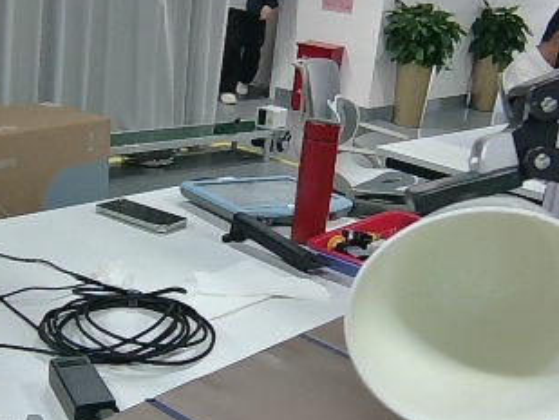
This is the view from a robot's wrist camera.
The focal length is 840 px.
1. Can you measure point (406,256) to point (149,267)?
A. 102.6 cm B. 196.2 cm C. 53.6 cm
A. 102.6 cm
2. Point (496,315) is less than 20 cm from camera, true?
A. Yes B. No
B. No
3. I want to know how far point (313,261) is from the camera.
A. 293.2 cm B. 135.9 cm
B. 135.9 cm
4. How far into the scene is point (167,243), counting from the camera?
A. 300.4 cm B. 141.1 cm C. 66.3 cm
B. 141.1 cm
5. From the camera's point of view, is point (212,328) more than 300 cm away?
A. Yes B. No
B. No
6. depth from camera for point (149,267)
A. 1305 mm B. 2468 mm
A. 1305 mm
